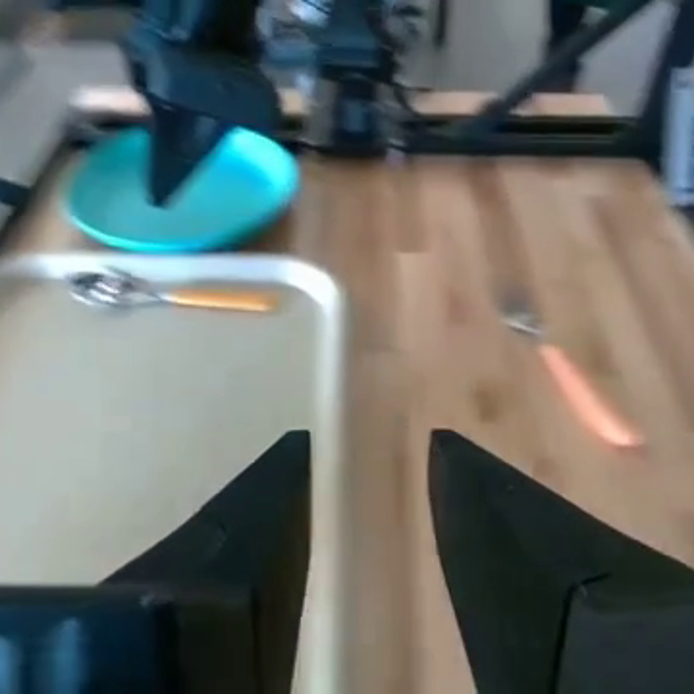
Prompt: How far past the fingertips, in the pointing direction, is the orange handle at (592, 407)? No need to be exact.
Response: 36 cm

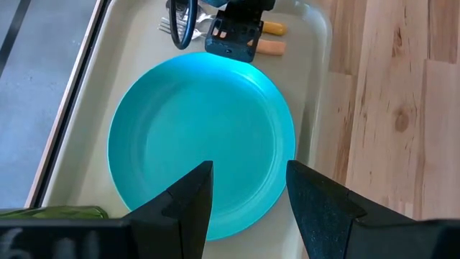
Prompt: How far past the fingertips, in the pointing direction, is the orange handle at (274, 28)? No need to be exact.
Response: 29 cm

